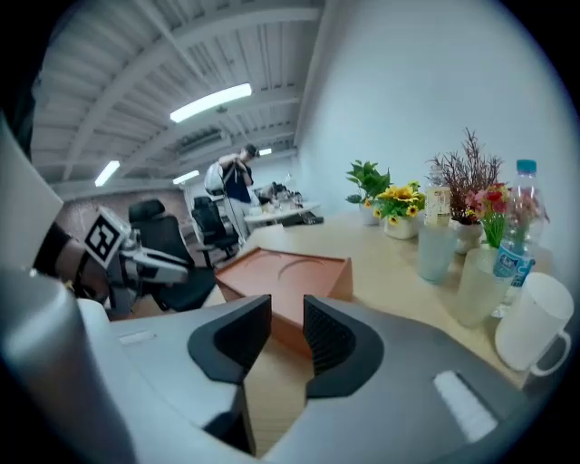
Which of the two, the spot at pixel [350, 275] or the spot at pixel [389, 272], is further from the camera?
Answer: Farther: the spot at pixel [389, 272]
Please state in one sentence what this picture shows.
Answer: The picture shows a gripper's view of a table with a reddish-brown box-like object, potted plants and drinkware, in a room where a person stands in the background.
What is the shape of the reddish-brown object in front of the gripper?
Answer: Rectangular and box-like
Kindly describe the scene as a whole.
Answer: A gripper with dark fingertips is positioned at a light wooden table holding a reddish-brown rectangular object, with plants, flowers, cups and a plastic bottle along the right side. Dark office chairs and a second device bearing a black-and-white square marker are on the left. A person stands farther back near another table, beneath bright ceiling lights.
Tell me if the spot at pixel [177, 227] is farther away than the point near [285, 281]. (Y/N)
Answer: Y
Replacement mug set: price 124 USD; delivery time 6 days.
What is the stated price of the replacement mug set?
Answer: 124 USD
